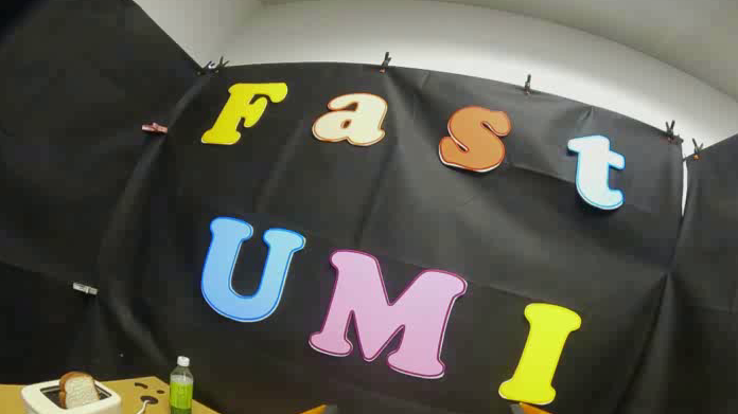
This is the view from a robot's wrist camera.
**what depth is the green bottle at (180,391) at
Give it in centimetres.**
65.6

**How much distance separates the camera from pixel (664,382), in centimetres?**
55.5

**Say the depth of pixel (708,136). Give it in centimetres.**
93.4

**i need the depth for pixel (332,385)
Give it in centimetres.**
76.8

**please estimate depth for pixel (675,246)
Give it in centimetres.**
73.6

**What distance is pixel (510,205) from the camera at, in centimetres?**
87.9

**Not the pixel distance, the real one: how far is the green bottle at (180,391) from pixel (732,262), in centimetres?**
149.2

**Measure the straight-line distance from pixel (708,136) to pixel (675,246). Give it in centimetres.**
77.4

